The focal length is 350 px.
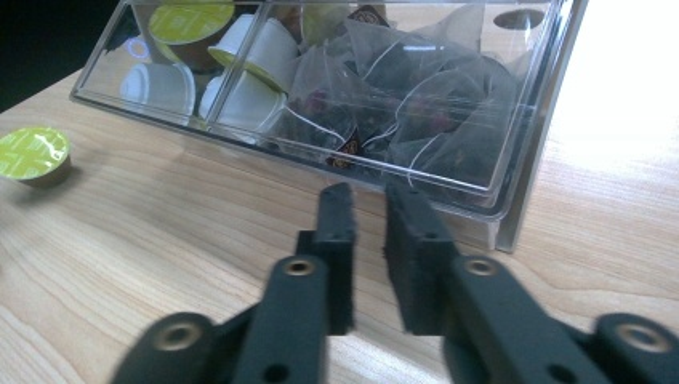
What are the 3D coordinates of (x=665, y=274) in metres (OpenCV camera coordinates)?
(0.145, 0.037, 0.154)

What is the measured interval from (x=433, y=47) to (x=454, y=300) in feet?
0.459

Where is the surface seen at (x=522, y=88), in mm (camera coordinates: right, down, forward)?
(57, -32, 108)

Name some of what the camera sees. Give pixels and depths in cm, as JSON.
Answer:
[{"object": "loose capsule", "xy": [32, 152], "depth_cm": 27.7}]

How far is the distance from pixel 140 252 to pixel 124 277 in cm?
1.9

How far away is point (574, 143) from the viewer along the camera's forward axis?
0.216 meters

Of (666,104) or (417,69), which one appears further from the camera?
(666,104)

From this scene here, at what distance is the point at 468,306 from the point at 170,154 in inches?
11.53

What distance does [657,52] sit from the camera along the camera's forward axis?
10.36 inches

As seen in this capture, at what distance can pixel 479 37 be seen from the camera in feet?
0.555

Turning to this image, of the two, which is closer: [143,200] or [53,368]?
[53,368]

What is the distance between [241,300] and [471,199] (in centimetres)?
13.5

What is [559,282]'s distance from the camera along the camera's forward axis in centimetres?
16.0

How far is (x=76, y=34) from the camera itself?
0.538 meters

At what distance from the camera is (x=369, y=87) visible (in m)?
0.166

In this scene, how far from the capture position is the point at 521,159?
0.341 feet

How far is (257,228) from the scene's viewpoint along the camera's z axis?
22.0cm
